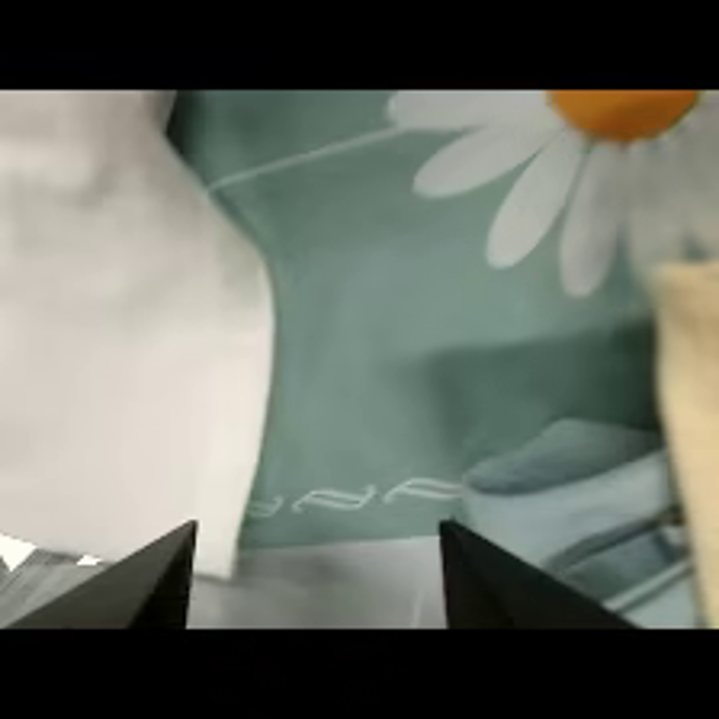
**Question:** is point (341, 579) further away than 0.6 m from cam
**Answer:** No

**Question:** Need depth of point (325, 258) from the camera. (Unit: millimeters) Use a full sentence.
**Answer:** The estimated depth of point (325, 258) from the camera is 219 mm.

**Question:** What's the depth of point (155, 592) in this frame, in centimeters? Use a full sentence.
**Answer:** Point (155, 592) lies at roughly 15.6 cm from the camera.

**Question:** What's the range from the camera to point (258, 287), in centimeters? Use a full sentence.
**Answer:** From where the picture was taken, point (258, 287) is about 22.8 cm away.

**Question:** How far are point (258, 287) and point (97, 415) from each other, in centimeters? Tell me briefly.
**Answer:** Straight-line distance, point (258, 287) to point (97, 415): 8.3 cm.

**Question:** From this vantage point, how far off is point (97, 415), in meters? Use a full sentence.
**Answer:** From where the picture was taken, point (97, 415) is about 0.267 m away.

